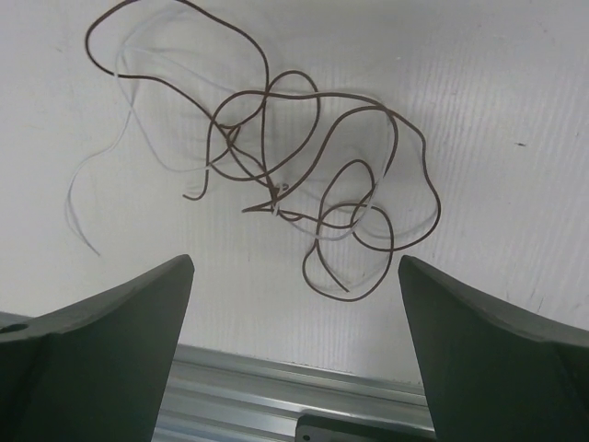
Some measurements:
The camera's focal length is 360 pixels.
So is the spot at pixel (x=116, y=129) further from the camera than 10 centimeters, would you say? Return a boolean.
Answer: True
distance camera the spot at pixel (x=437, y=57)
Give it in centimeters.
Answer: ~20.3 centimeters
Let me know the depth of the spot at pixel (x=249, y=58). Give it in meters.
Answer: ~0.223 meters
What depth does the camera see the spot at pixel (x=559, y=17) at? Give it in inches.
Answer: ~7.2 inches
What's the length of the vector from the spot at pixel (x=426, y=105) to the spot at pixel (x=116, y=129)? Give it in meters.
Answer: ~0.210 meters
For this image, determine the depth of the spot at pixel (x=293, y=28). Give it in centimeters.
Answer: ~21.4 centimeters
